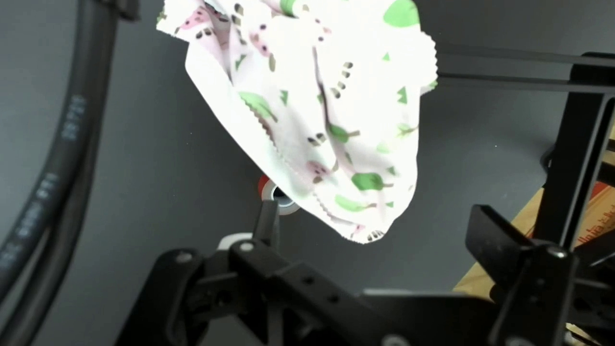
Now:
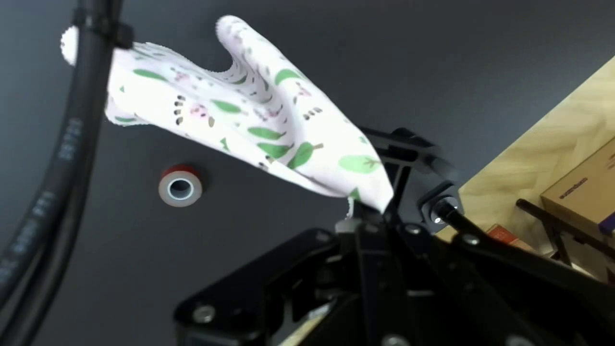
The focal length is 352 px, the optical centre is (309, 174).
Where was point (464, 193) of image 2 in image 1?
hidden
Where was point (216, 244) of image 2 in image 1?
[327, 249]
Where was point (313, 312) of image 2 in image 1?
moved
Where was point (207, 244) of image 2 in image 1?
[317, 250]
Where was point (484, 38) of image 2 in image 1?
out of view
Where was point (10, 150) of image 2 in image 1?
[102, 185]
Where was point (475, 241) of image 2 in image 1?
on the gripper
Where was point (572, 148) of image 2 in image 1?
out of view
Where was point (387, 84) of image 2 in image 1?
[495, 21]
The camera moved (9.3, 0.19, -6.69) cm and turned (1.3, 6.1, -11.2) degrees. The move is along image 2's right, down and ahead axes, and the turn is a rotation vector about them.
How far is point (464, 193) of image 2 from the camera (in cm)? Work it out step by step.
In image 1: hidden, so can't triangulate
Estimated depth ≈ 172.8 cm
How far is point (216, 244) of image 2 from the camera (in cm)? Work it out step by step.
In image 1: (327, 249)
Lens distortion: small
Without the rotation = (327, 249) rotated by (-1.3, -6.1, 11.2) degrees = (274, 256)
Disparity in x = 274 − 216 = 58 px
Pixels from centre = 274 − 309 = -35 px
Depth = (focal length × move right − pixels from centre × move ahead) ÷ disparity = (352 × 9.3 − (-35) × (-6.69)) ÷ 58 = (3273.6 − 234.15) ÷ 58 = 3039.45 ÷ 58 = 52.4 cm
